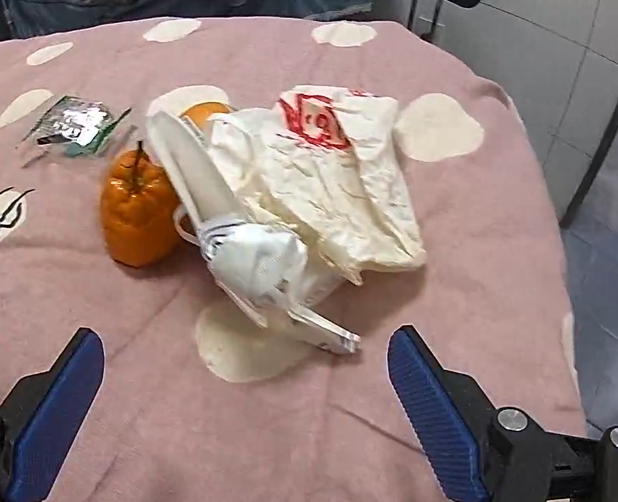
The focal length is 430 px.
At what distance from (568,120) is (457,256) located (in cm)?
113.5

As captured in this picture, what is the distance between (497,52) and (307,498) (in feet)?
4.18

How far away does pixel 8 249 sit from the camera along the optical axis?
8.49 inches

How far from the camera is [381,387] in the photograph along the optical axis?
17.8 centimetres

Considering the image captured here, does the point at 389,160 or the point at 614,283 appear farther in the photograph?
the point at 614,283

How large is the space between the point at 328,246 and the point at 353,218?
0.02 meters

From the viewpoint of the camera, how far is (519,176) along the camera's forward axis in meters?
0.27

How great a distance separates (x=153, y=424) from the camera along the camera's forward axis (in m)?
0.16

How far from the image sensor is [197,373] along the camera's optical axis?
19.5 centimetres

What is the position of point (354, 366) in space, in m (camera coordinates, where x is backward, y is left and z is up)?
(-0.191, -0.022, -0.052)

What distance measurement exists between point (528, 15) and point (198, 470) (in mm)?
1258

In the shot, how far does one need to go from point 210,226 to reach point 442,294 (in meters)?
0.12

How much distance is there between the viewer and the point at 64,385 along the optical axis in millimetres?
82

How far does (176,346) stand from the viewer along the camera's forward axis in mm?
206

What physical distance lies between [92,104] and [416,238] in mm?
250

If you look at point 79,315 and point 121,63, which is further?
point 121,63

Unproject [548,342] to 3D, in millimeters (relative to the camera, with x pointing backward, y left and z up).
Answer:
(-188, -121, -46)

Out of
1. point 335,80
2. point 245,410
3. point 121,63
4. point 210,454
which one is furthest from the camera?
point 121,63

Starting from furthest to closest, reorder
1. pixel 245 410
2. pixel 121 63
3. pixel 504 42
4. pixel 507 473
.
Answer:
1. pixel 504 42
2. pixel 121 63
3. pixel 245 410
4. pixel 507 473

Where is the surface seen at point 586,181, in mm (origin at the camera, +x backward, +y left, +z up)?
(-1115, -867, 192)

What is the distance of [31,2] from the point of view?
1191 mm

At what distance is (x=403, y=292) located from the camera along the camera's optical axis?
21.7cm

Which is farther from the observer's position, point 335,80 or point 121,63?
point 121,63
